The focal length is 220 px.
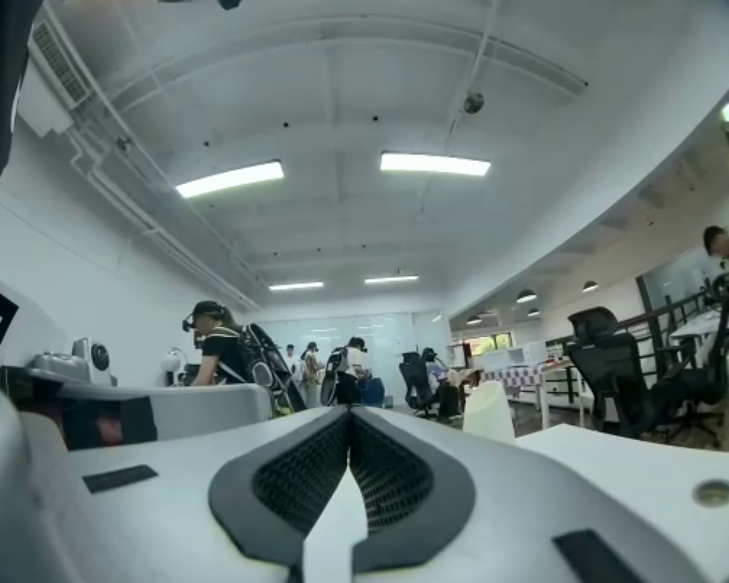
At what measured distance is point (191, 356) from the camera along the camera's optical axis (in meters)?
3.25

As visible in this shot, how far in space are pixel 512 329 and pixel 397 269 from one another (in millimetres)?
3712

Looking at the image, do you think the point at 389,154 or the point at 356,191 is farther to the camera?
the point at 356,191

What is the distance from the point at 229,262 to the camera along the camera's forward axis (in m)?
4.55

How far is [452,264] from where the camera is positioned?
557.7 cm

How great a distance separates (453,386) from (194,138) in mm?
5211

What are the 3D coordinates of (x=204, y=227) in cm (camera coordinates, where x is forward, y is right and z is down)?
(338.8, -294.9, -120.3)

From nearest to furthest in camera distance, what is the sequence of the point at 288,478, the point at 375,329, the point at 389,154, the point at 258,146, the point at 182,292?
the point at 288,478 < the point at 389,154 < the point at 258,146 < the point at 182,292 < the point at 375,329

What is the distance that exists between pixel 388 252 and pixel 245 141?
12.307 feet

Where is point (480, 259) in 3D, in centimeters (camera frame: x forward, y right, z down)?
(431.7, 246.1, -67.5)

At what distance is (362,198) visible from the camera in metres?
3.52

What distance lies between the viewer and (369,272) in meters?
5.89

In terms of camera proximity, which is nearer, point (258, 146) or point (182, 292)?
point (258, 146)

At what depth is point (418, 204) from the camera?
374.9cm

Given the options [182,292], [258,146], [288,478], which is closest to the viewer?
[288,478]

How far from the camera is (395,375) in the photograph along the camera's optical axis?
17.227ft

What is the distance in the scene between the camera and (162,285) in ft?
8.98

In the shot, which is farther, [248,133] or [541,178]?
[541,178]

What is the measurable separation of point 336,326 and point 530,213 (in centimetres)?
471.0

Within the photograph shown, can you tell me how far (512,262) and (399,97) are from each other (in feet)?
10.06

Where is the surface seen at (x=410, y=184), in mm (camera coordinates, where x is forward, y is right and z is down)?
(3290, 743, -1721)

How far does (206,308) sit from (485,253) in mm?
4644

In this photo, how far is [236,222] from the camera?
11.773ft
